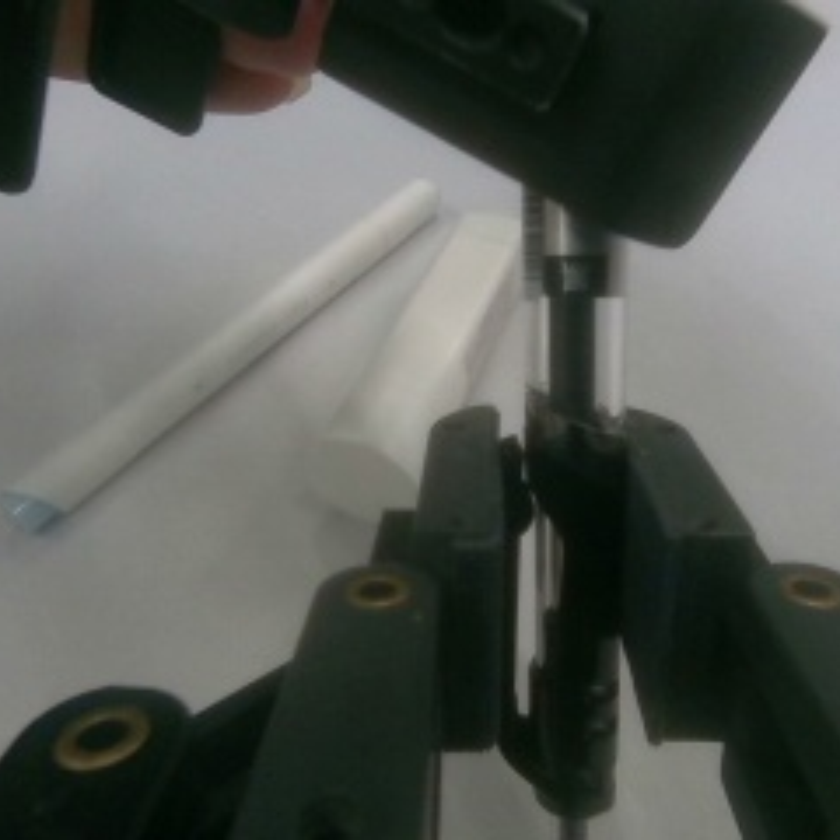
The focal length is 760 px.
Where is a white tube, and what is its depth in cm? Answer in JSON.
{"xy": [47, 495], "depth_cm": 16.6}
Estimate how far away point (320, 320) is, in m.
0.21
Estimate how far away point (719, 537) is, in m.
0.07
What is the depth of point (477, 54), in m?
0.07
